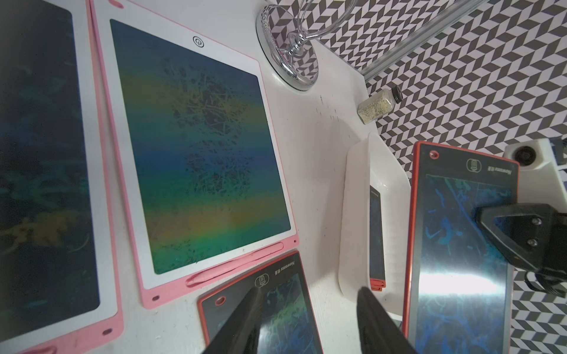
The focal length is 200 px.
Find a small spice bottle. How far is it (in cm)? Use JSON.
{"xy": [376, 106], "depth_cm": 57.2}
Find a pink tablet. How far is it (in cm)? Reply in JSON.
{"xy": [205, 189], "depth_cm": 22.4}
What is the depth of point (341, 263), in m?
0.361
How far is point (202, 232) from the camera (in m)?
0.212
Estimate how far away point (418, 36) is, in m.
0.622
